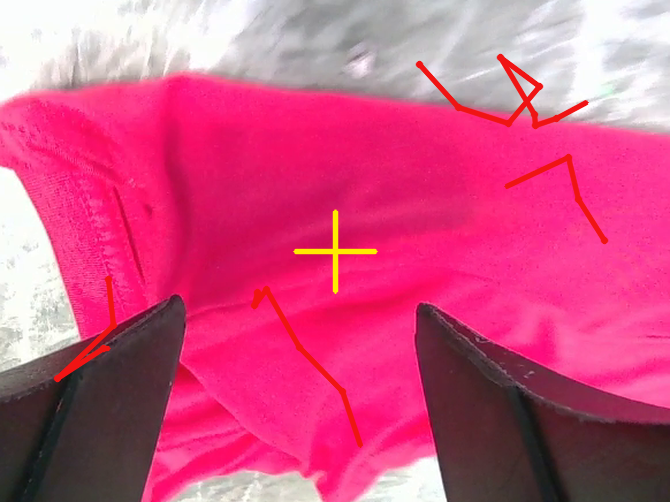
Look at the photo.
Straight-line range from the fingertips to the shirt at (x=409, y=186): seventy-one millimetres.
